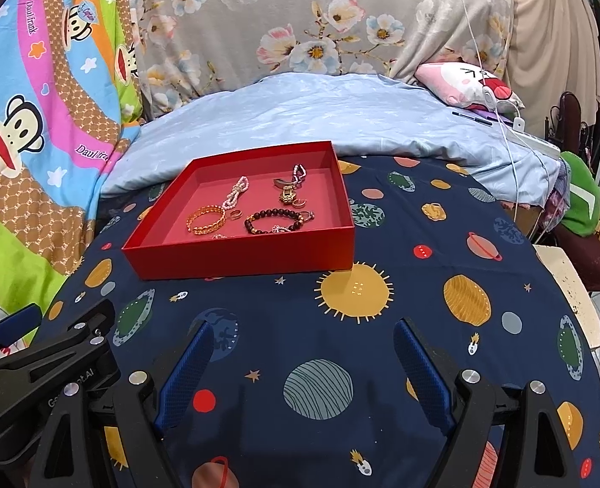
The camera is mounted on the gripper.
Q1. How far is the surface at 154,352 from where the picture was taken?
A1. I'd say 7.8 inches.

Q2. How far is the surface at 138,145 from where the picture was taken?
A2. I'd say 25.7 inches.

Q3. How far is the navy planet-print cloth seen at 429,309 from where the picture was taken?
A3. I'd say 8.0 inches.

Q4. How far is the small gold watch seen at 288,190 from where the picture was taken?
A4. I'd say 14.1 inches.

